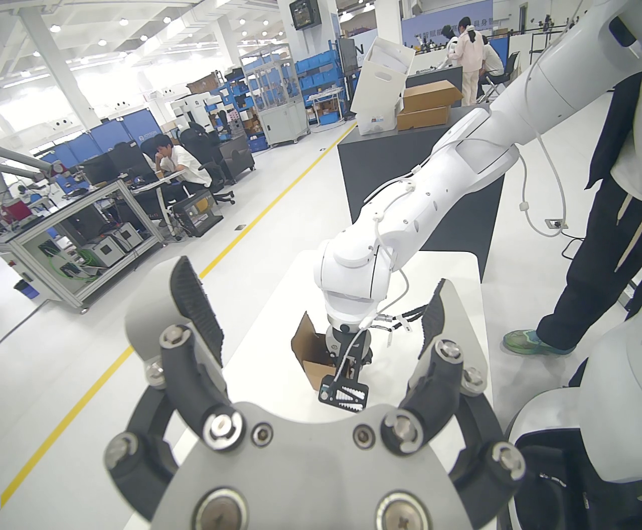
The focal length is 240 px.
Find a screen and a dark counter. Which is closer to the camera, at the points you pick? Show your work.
Screen: pixel (304, 12), depth ≈ 557.5 cm
Dark counter: pixel (400, 164), depth ≈ 112.9 cm
Comparison: 112.9 < 557.5
Answer: dark counter
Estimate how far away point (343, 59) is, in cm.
623.2
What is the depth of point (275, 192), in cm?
348.7
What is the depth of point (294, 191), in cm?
331.9
